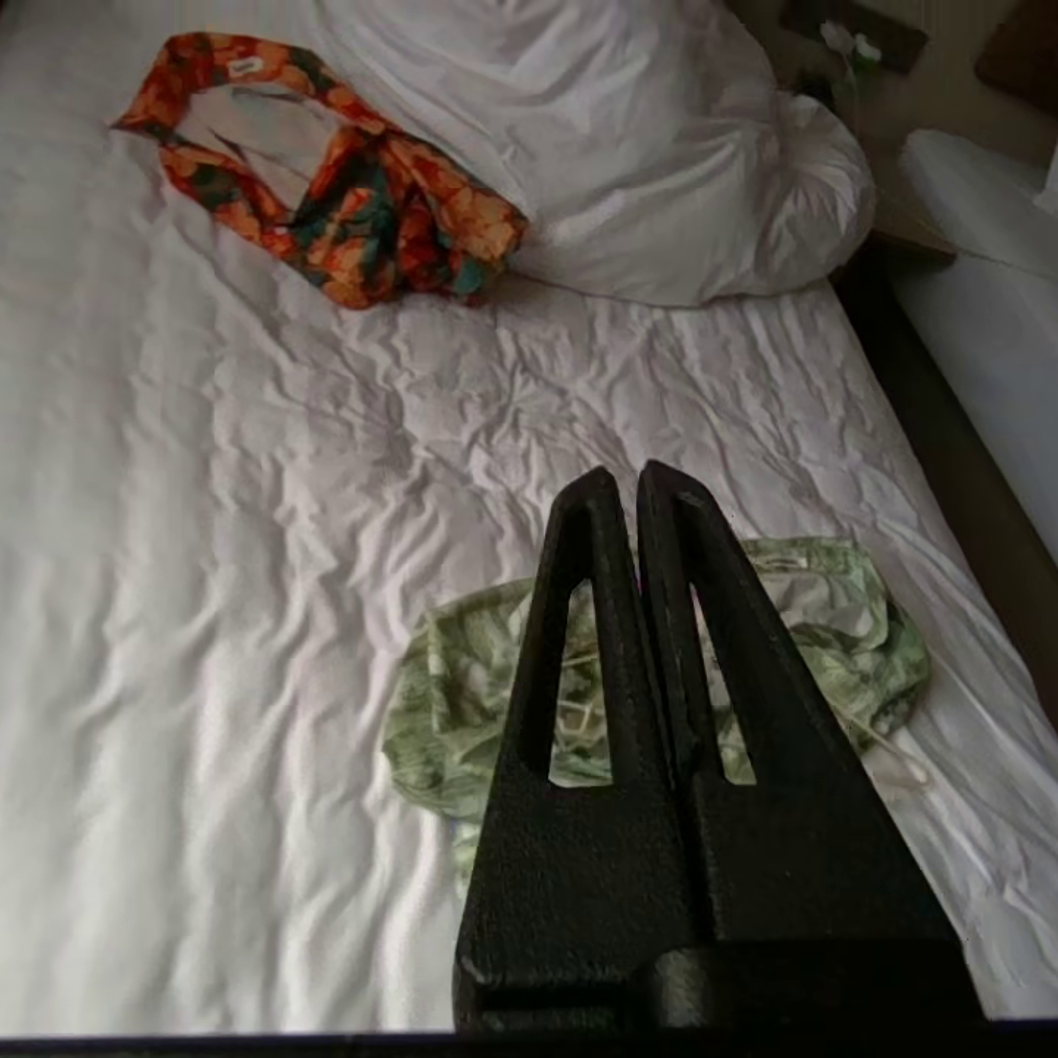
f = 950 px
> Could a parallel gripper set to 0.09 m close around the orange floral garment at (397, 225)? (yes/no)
No.
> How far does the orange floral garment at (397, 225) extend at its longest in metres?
Around 0.455 m.
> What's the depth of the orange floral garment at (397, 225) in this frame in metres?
Around 1.006 m.
